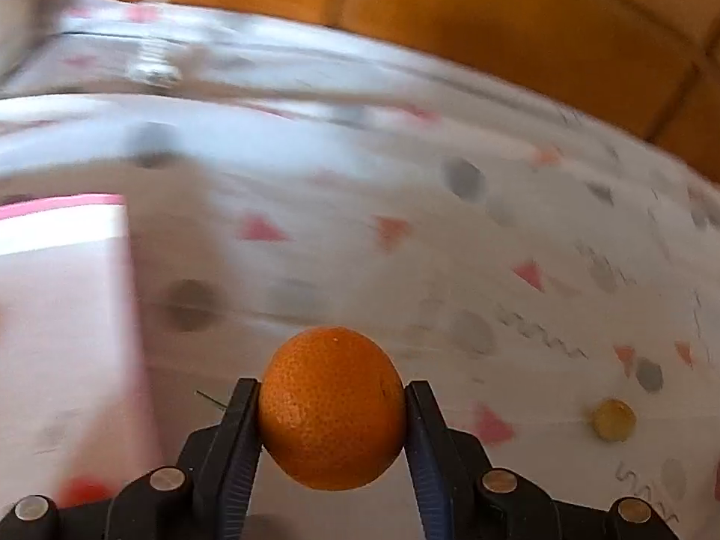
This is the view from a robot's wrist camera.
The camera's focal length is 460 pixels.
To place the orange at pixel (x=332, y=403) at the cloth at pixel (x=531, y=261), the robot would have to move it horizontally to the right in the image.
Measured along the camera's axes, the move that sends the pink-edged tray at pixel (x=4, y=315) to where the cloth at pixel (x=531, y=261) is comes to 302 mm to the right, 29 mm up and 114 mm forward.
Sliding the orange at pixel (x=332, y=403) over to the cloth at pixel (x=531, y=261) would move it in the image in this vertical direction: up.
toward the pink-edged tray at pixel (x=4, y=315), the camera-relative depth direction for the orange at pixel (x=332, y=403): farther
